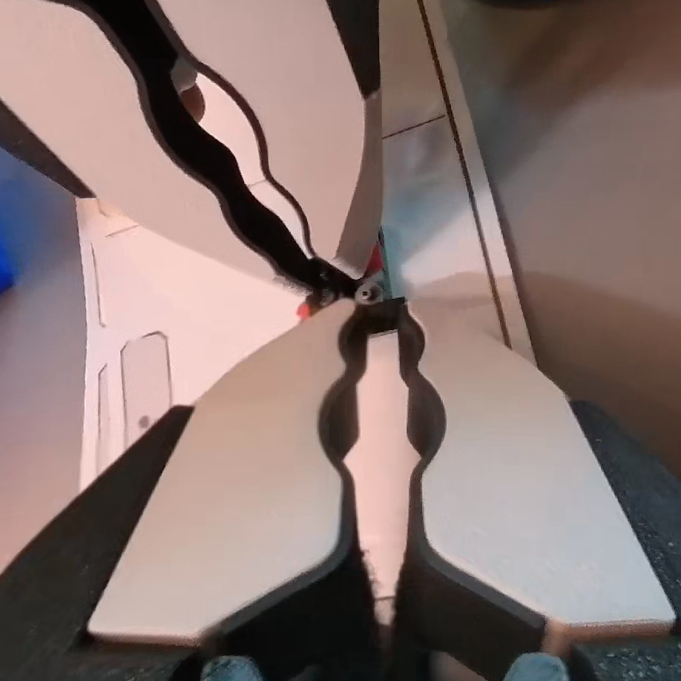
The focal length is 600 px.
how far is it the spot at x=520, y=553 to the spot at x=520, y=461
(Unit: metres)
0.016 m
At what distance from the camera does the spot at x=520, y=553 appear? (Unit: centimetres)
7.0 cm
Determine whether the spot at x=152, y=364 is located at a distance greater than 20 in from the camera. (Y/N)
N
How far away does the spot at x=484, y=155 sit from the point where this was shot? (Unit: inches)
6.5 in
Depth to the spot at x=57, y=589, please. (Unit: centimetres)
7.1 cm
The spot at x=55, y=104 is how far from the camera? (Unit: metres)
0.115 m
